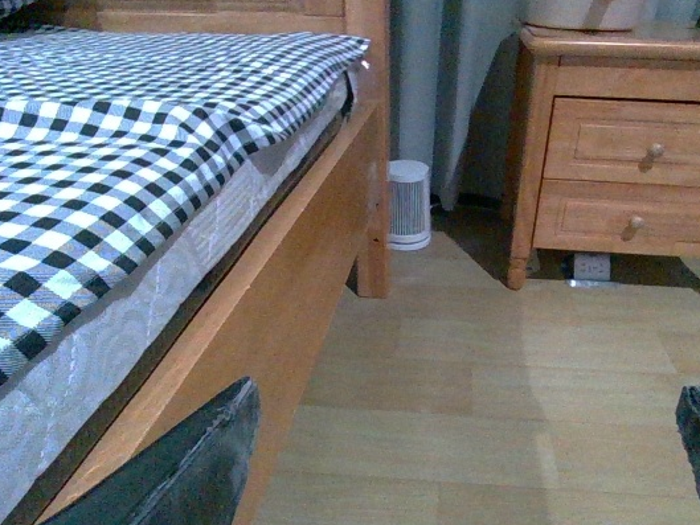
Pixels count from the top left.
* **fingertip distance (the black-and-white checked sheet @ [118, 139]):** 14 inches
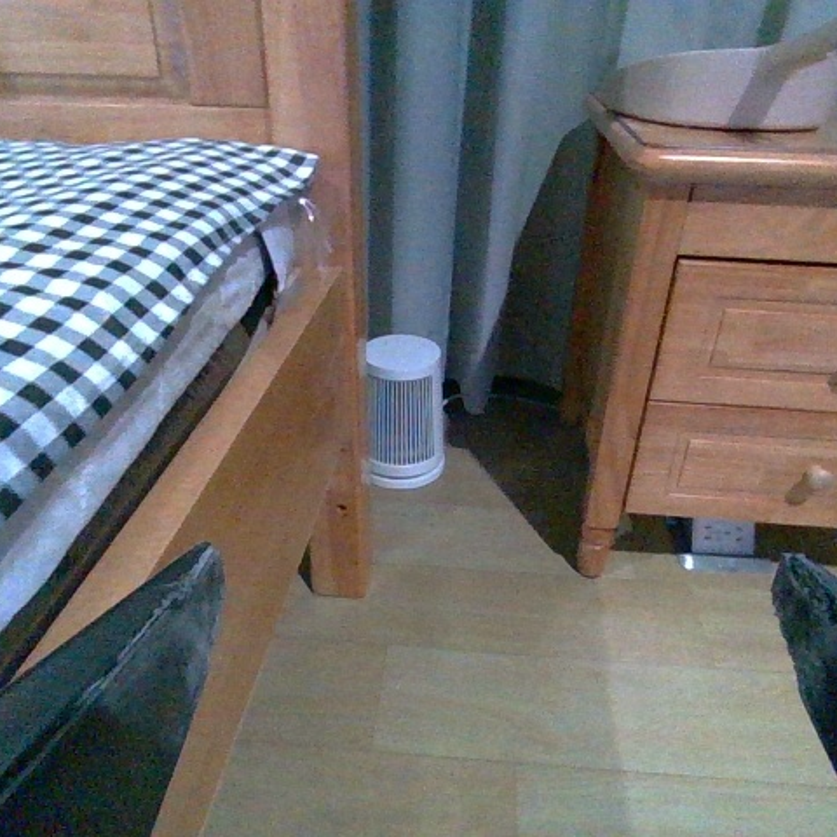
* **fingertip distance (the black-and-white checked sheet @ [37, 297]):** 9 inches
